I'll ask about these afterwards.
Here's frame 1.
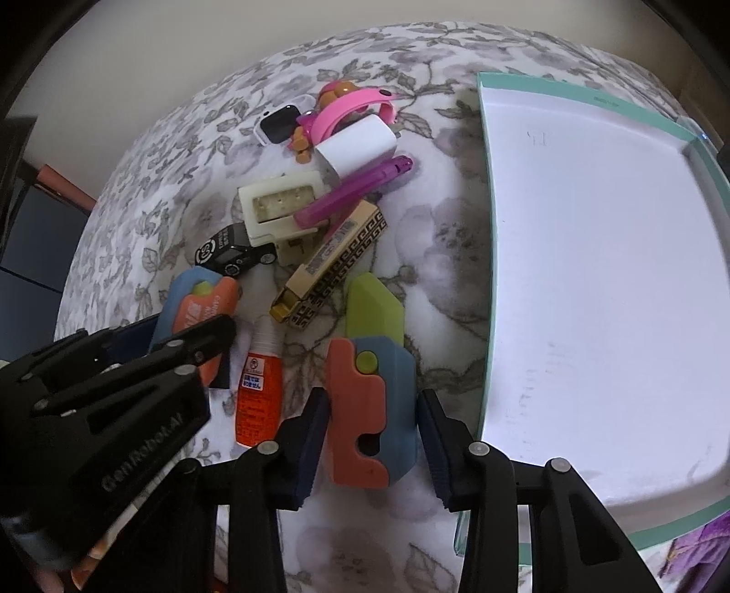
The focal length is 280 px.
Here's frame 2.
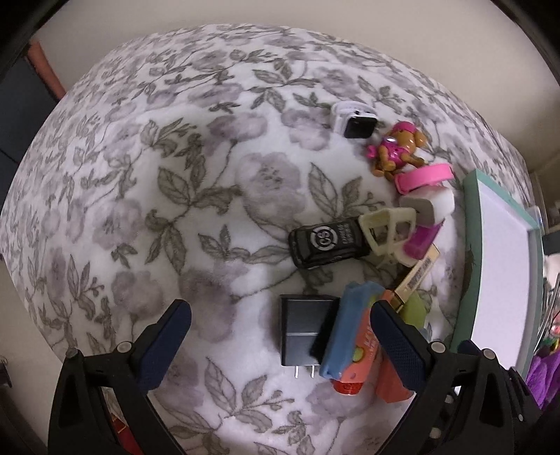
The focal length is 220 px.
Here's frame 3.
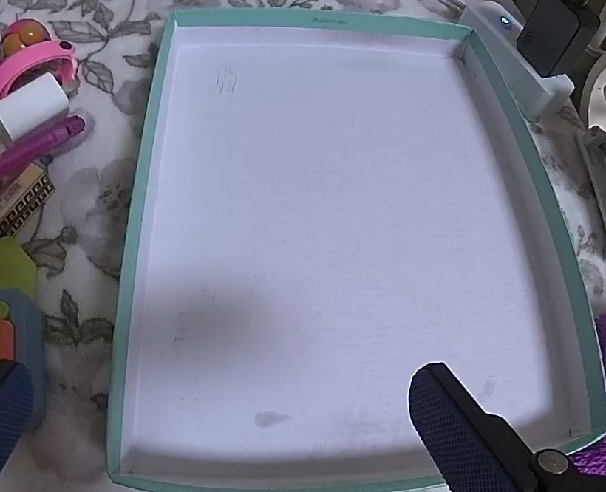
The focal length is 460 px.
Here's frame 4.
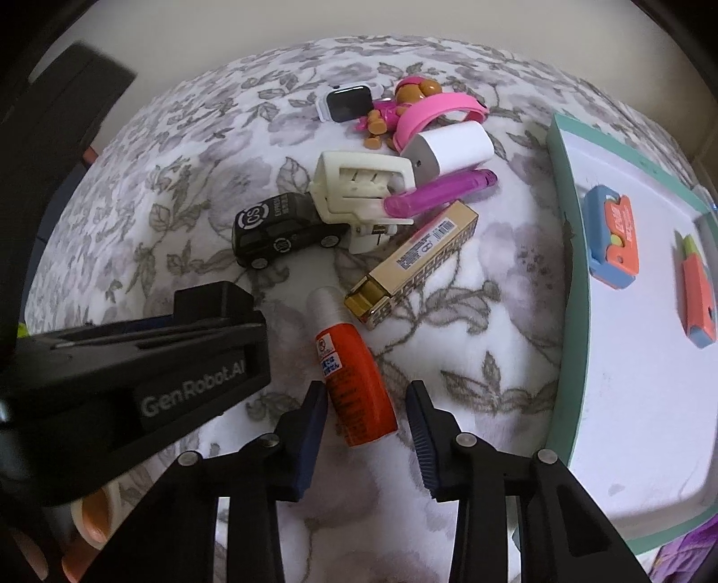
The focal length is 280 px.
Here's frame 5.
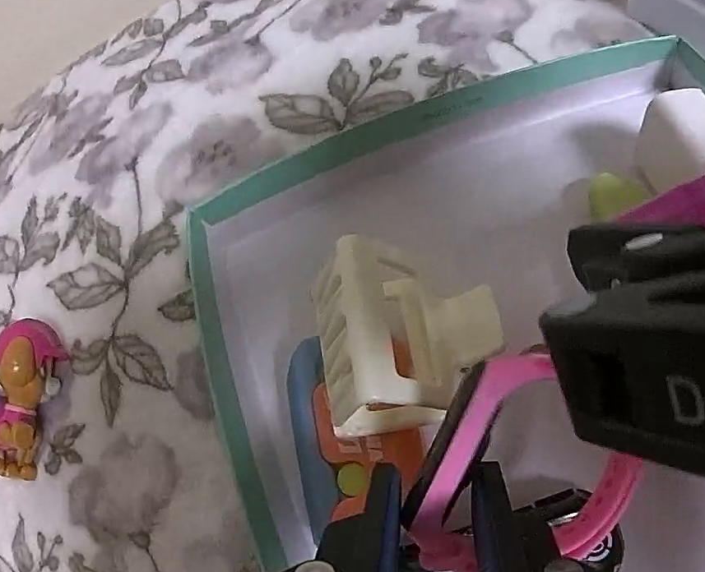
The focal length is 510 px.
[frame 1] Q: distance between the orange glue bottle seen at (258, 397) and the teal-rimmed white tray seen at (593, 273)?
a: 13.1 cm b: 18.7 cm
b
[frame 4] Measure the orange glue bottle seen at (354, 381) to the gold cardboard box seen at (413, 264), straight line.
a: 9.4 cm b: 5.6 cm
b
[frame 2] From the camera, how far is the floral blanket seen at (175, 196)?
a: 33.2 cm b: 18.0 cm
b
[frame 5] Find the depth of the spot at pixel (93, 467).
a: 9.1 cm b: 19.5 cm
b
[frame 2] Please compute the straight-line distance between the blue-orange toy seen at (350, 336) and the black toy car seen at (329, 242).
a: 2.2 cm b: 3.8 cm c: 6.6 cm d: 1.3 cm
c
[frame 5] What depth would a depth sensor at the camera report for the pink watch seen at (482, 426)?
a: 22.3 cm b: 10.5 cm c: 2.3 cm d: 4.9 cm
b
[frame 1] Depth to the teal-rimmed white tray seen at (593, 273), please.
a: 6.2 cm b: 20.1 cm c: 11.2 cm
c
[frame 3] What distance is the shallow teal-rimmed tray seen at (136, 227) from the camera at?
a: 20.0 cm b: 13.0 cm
a
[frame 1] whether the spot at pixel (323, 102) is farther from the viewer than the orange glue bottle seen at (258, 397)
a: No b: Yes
b
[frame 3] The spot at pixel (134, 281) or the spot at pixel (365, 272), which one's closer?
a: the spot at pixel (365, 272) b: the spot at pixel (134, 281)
b
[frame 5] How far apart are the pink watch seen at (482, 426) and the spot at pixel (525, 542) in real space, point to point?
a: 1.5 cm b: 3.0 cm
b
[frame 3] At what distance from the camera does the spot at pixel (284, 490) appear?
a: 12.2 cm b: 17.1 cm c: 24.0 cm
b
